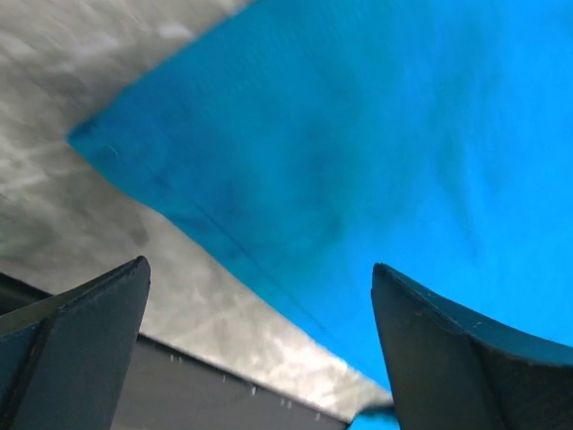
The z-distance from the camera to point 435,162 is 6.7 in.
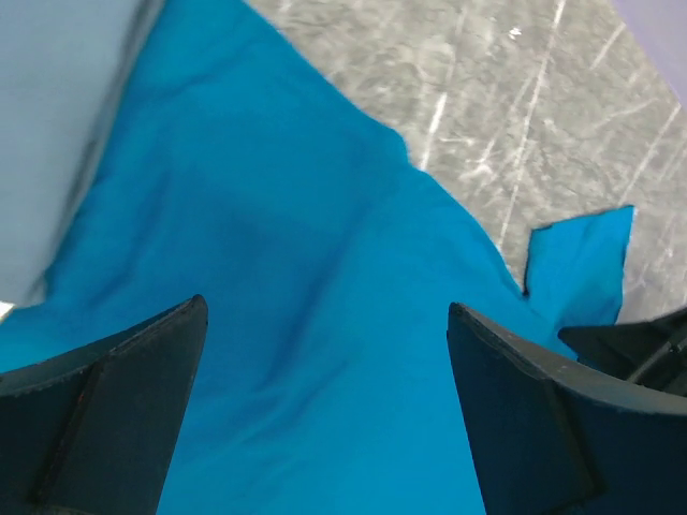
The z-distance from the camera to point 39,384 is 2.9 in.
